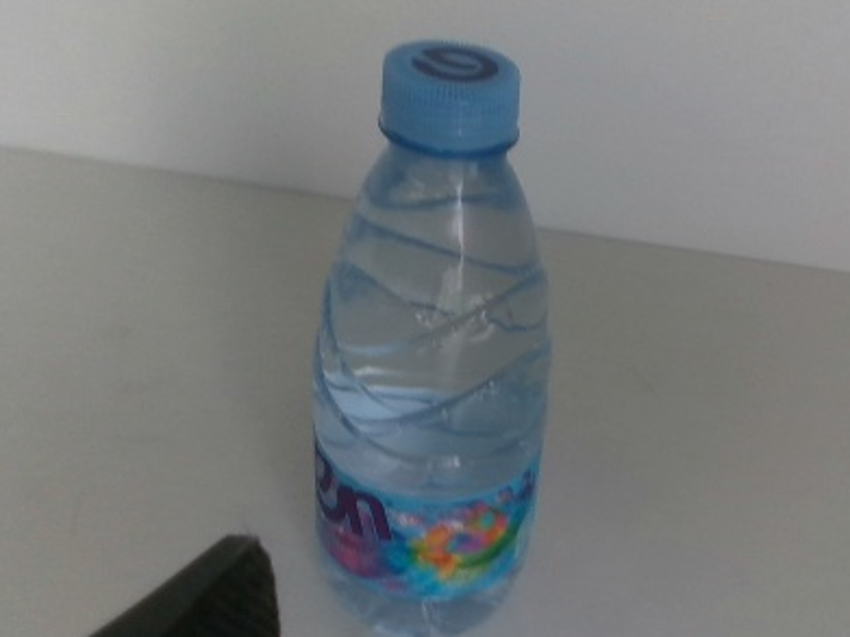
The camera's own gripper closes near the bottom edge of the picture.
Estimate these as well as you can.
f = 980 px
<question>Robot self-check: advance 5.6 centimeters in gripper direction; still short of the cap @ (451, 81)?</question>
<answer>Yes</answer>
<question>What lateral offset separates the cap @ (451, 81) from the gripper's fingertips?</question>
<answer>2.3 centimeters to the left</answer>
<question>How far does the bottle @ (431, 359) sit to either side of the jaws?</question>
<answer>2.9 centimeters to the left</answer>
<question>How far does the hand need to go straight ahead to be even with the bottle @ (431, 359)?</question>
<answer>12.5 centimeters</answer>
